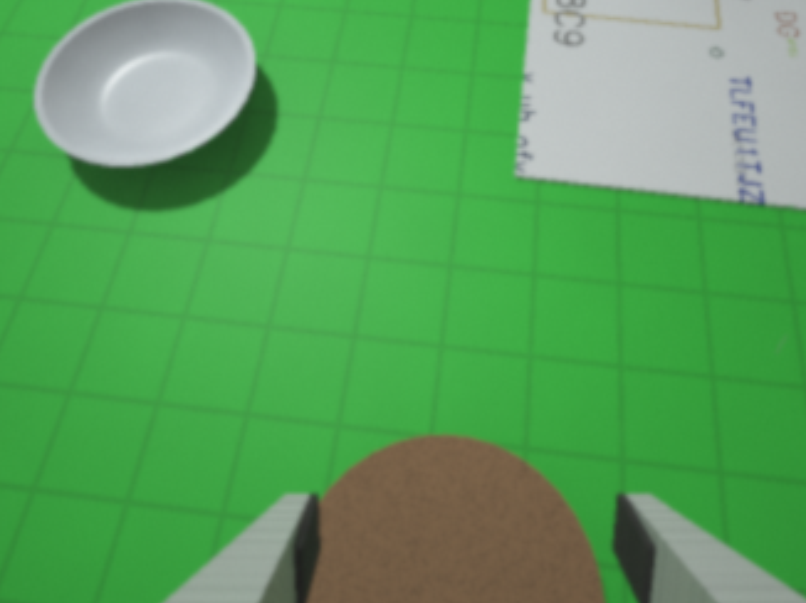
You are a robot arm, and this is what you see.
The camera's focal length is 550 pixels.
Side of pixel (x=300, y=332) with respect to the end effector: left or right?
left
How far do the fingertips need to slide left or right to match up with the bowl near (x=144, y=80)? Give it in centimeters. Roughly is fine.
left: 14 cm
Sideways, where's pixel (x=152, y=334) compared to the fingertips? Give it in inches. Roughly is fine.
left: 4 in
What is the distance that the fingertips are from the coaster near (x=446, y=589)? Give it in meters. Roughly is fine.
0.06 m
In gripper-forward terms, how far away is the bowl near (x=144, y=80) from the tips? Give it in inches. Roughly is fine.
6 in
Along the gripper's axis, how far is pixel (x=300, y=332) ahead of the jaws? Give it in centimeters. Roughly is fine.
9 cm
